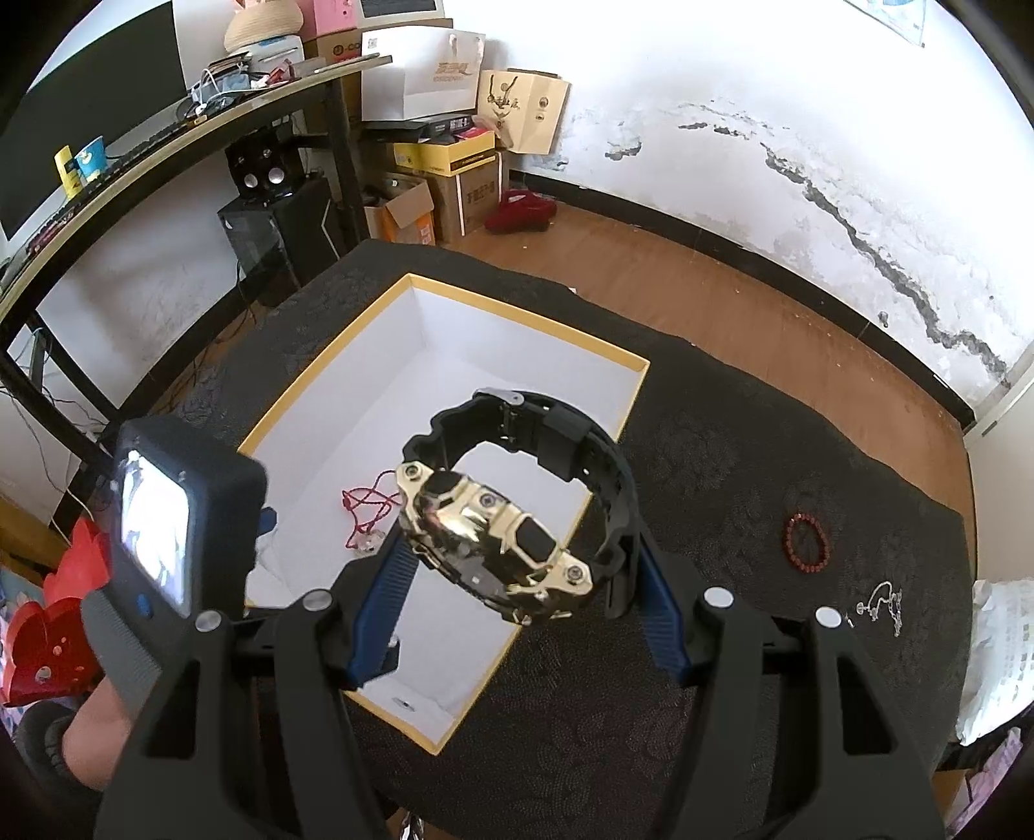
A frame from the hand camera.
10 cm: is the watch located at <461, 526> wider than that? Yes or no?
No
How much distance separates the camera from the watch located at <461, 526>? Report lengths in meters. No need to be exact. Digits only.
0.08
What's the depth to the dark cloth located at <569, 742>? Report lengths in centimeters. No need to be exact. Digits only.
24
